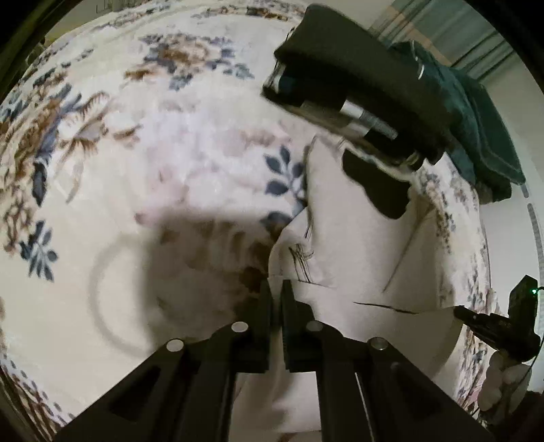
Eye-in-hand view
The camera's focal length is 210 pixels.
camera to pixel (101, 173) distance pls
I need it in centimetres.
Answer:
13.1 centimetres, roughly.
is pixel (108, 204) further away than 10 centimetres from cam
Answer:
Yes.
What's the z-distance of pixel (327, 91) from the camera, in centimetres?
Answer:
19.9 centimetres.
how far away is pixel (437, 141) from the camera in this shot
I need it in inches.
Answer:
It's roughly 8.1 inches from the lens.
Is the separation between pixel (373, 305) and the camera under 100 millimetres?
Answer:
No.
